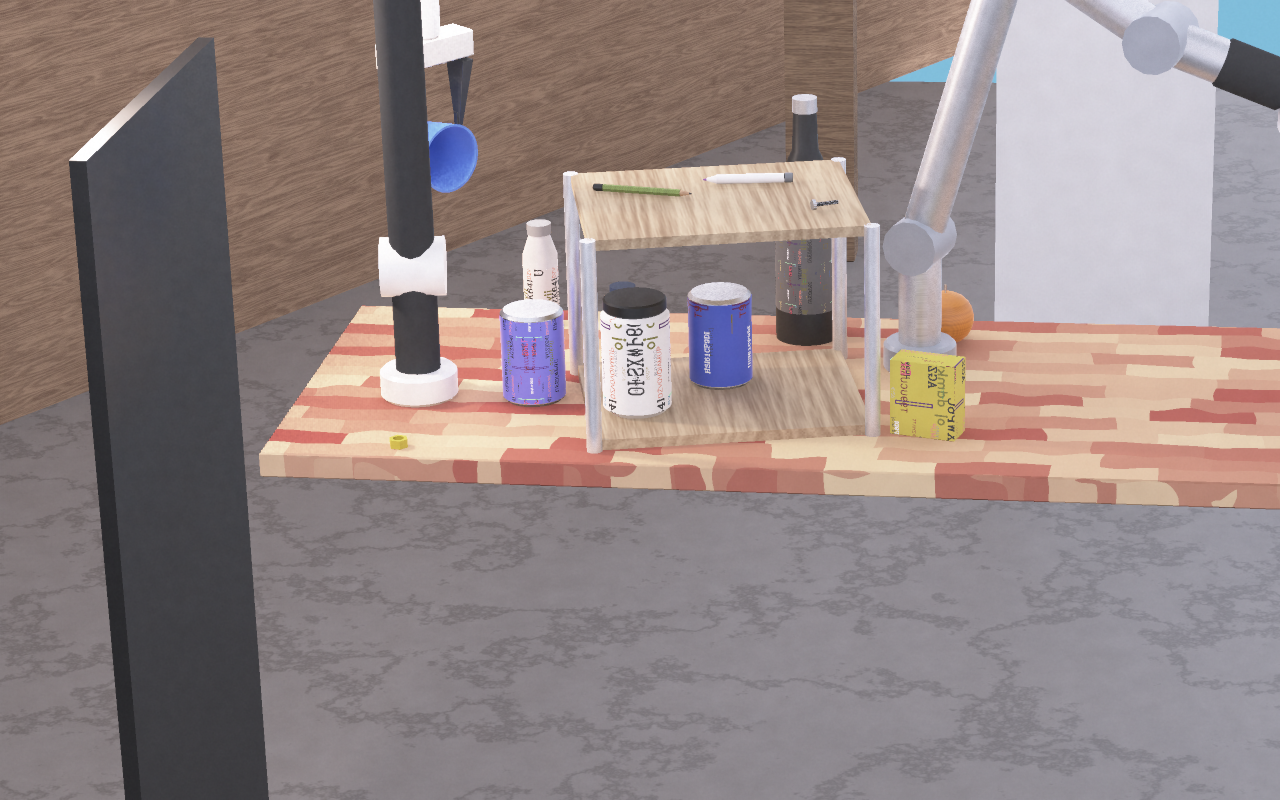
Prompt: Given 2 meters, is the pencil located at (639, 190) nearer the camera than that?
[A] Yes
[B] No
Response: [B] No

Prompt: Is the marker located at (750, 178) set back farther from the camera than the spot at (9, 669)?
[A] Yes
[B] No
Response: [B] No

Prompt: Q: distance between the spot at (814, 241) and the pencil located at (639, 190)?
[A] 0.5 meters
[B] 0.3 meters
Response: [B] 0.3 meters

Prompt: Relative to the camera, is the spot at (1079, 770) nearer than the bottle located at (540, 263)?
[A] Yes
[B] No
Response: [B] No

Prompt: Based on this photo, what's the distance between the spot at (122, 184) and the bottle located at (540, 263)?
[A] 0.2 meters
[B] 0.6 meters
[C] 0.3 meters
Response: [B] 0.6 meters

Prompt: is the can located at (533, 353) more distant from the lens than the spot at (671, 559)
[A] Yes
[B] No
Response: [B] No

Prompt: Range to the spot at (851, 213)?
[A] 2.2 meters
[B] 0.6 meters
[C] 1.2 meters
[D] 3.9 meters
Response: [D] 3.9 meters

